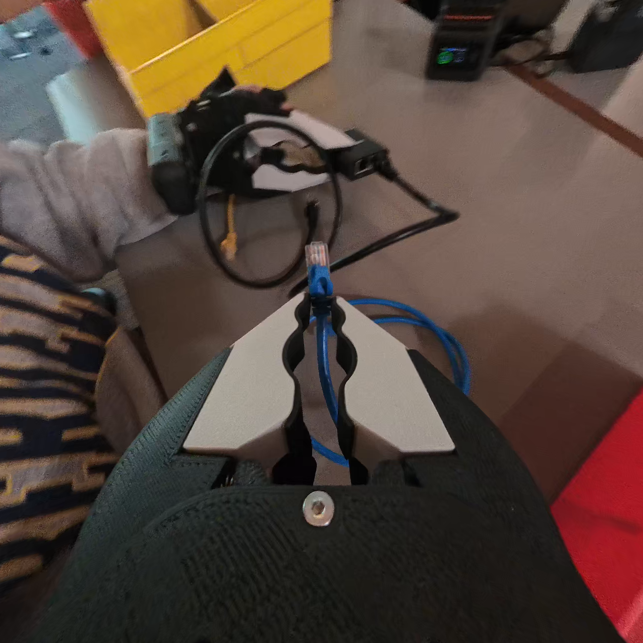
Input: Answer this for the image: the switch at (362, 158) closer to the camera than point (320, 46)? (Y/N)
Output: Y.
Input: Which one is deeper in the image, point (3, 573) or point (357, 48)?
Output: point (357, 48)
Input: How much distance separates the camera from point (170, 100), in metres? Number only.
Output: 0.348
